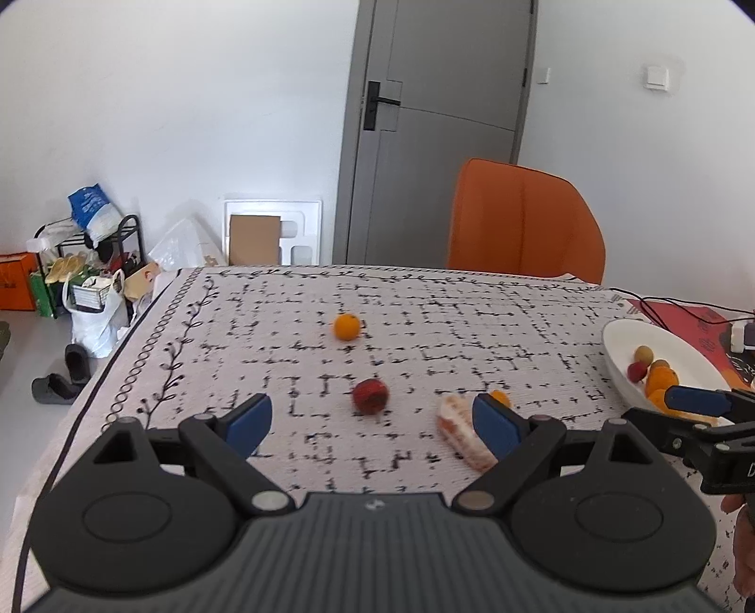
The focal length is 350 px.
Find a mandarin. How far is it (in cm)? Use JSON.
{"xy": [347, 327], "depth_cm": 31.7}
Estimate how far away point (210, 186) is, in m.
1.441
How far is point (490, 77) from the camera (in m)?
1.347
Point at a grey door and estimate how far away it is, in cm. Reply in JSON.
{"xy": [439, 95], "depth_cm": 137.8}
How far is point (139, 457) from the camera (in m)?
0.064
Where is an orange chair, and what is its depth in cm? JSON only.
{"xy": [524, 222], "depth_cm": 78.1}
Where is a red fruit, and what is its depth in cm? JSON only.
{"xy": [371, 396], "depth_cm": 23.5}
